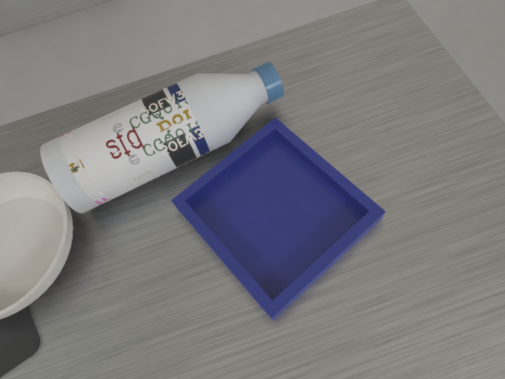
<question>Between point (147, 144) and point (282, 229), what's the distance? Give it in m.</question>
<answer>0.113 m.</answer>
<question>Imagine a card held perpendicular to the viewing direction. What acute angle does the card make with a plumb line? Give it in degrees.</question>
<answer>63°.</answer>
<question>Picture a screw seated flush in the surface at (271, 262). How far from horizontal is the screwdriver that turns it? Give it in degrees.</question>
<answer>90°.</answer>
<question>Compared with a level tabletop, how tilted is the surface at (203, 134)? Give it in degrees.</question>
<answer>68°.</answer>
